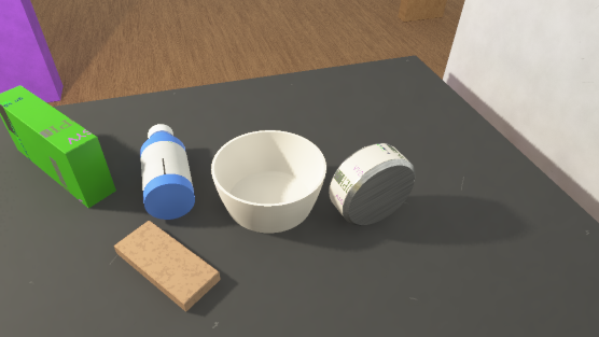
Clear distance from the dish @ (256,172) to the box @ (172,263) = 6 cm
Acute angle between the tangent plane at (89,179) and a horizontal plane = 90°
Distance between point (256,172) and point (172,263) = 16 cm
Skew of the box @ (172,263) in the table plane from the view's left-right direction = 37°
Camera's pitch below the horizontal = 41°
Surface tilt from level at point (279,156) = 76°
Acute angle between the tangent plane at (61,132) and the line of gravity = 90°
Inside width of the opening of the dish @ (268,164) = 11 cm
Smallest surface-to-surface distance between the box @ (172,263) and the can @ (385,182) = 13 cm
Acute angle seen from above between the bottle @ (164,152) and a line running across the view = 72°
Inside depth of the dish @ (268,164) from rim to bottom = 5 cm
